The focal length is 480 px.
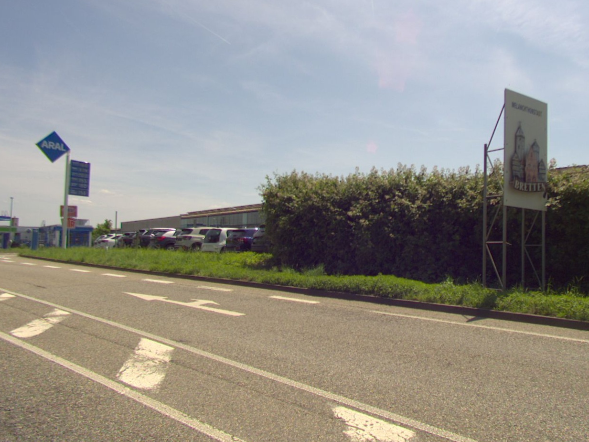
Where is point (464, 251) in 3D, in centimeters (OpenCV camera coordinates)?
(427, 75, 1157)

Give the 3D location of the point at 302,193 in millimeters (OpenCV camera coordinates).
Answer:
(297, -861, 15354)

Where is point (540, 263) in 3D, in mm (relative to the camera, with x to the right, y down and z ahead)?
(5643, 939, 10436)

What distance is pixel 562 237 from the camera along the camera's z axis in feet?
35.9

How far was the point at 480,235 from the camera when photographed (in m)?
11.0

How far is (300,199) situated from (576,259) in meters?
8.79

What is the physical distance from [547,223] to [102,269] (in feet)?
55.3

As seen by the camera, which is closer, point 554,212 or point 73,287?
point 554,212

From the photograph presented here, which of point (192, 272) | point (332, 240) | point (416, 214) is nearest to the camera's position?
point (416, 214)

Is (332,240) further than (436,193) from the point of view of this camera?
Yes

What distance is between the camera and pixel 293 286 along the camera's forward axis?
461 inches

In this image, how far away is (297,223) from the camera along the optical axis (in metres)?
15.4

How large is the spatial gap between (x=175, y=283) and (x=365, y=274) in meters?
6.27

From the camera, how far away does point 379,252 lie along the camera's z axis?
495 inches

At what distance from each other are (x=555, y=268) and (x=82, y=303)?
35.0 feet

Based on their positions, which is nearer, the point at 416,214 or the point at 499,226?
the point at 499,226

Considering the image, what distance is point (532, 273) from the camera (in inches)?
451

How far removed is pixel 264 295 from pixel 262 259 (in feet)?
21.8

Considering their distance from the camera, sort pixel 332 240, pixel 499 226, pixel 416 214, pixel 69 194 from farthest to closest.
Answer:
pixel 69 194, pixel 332 240, pixel 416 214, pixel 499 226

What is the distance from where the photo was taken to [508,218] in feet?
33.5

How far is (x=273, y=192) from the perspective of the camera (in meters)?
16.9

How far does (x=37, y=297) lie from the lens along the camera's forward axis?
1215cm

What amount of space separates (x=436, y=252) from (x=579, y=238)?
3.22 m
